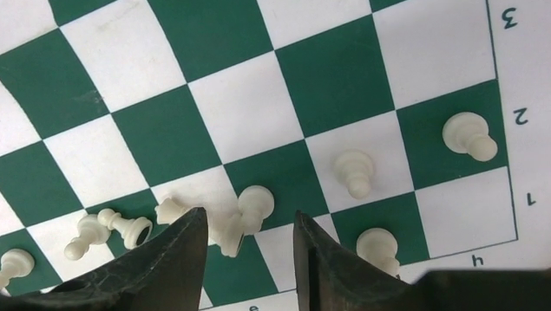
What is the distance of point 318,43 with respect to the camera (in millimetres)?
140

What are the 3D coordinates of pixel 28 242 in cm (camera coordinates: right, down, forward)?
(-12.8, 4.5, 18.5)

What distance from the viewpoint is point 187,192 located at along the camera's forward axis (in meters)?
0.167

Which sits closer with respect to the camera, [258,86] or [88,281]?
[88,281]

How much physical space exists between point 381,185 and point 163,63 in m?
0.102

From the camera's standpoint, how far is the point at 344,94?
0.479 feet

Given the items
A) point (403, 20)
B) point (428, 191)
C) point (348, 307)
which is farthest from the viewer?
point (428, 191)

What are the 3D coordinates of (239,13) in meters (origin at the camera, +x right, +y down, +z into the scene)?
(-0.013, -0.052, 0.138)

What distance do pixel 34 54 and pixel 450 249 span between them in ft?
0.645

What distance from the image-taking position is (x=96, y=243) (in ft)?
0.573

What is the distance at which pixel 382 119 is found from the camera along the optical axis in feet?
0.487

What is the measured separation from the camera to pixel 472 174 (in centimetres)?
15.5

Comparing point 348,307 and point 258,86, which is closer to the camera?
point 348,307

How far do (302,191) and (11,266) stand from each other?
154 mm

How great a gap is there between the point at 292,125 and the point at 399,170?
0.159 feet

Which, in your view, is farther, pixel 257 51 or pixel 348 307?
pixel 257 51

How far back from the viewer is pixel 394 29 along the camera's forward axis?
0.446ft

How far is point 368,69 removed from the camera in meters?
0.142

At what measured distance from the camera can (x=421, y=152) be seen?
15.3 cm

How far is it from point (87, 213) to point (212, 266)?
0.066m

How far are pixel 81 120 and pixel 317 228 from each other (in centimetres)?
11.1

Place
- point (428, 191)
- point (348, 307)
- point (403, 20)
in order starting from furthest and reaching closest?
point (428, 191) > point (403, 20) > point (348, 307)

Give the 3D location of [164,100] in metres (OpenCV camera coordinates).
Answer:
(-0.045, -0.023, 0.152)
